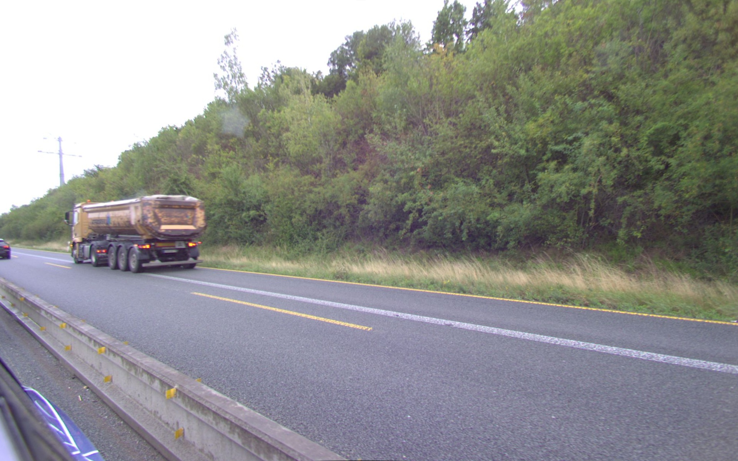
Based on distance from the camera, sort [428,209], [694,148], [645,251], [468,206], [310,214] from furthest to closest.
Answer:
[310,214] > [428,209] > [468,206] > [645,251] > [694,148]

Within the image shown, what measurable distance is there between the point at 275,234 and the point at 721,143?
56.3ft

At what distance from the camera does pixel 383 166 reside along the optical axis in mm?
16535

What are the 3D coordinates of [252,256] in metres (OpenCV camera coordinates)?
(-5.53, 1.29, 19.09)

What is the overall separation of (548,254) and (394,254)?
5.34 m

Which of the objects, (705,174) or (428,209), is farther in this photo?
(428,209)

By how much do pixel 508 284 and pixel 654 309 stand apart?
9.40 ft

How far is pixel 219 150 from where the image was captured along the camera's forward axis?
33449 millimetres

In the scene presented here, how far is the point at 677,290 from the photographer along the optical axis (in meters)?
7.50

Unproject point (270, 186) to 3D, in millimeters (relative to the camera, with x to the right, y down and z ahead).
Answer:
(-5168, -2322, 21430)

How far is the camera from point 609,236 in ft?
36.6

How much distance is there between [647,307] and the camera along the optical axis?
23.0 feet

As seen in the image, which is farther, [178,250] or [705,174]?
[178,250]

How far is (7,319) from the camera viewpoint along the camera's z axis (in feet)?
22.7

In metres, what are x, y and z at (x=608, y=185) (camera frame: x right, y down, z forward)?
(6.53, -1.13, 10.20)

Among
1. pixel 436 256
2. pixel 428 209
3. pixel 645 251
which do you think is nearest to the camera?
pixel 645 251

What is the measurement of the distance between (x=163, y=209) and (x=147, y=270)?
8.37 feet

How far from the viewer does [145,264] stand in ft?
47.0

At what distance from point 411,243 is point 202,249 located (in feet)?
26.6

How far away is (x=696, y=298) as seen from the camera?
671cm

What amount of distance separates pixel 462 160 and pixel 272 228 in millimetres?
10608

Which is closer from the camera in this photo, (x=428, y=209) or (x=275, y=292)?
(x=275, y=292)

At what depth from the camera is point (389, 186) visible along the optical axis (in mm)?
14977
